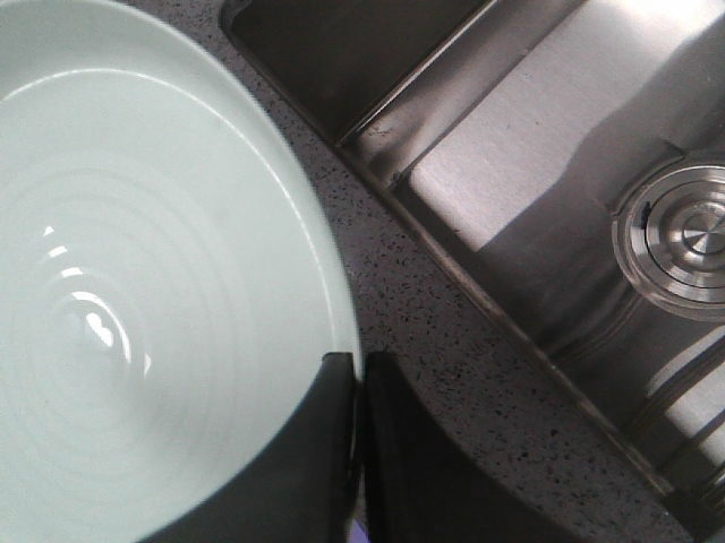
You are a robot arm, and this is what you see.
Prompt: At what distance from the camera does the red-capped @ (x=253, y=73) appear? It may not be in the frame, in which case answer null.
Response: null

